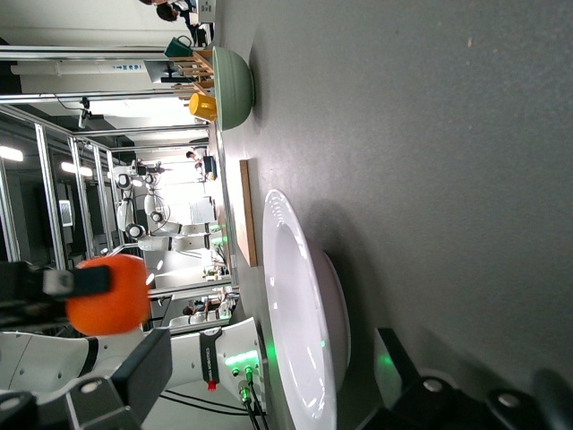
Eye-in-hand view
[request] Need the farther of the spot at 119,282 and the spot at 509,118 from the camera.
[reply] The spot at 119,282
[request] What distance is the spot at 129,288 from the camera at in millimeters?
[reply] Approx. 260 mm
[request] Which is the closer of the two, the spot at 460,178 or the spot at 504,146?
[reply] The spot at 504,146
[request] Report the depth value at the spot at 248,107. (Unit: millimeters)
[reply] Approx. 556 mm
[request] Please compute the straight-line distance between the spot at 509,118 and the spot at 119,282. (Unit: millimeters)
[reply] Approx. 260 mm
